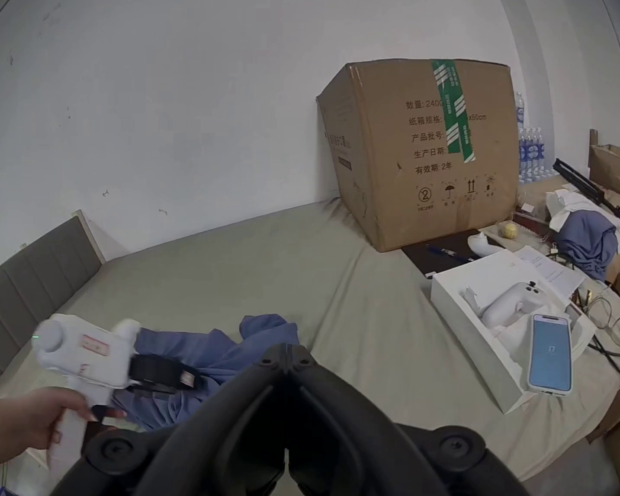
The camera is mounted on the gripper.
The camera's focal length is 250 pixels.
Pixel x=398, y=311 lies at roughly 461 mm from the camera.
The distance between the lens and pixel x=463, y=253 is 569 mm.
A string stretched from pixel x=398, y=311 to pixel x=473, y=216 would measure 434 mm.
Along the camera's viewing axis, pixel x=320, y=298 is 548 mm out.
The z-distance from the camera to pixel x=429, y=281 is 517 mm.
The distance between the lens and pixel x=209, y=138 is 1032 mm.
Between pixel x=209, y=138 and pixel x=320, y=298, the distance is 942 mm.
In the real scene, pixel x=429, y=281 and pixel x=463, y=253 are separated by 152 mm, point to point.
